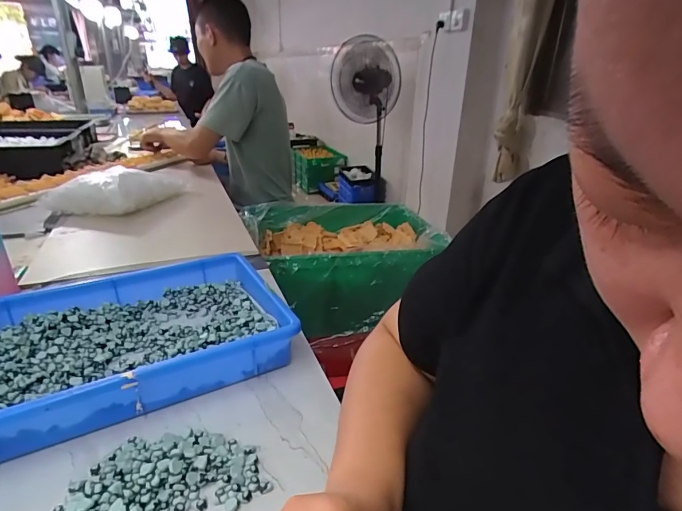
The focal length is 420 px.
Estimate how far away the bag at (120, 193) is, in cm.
110.1
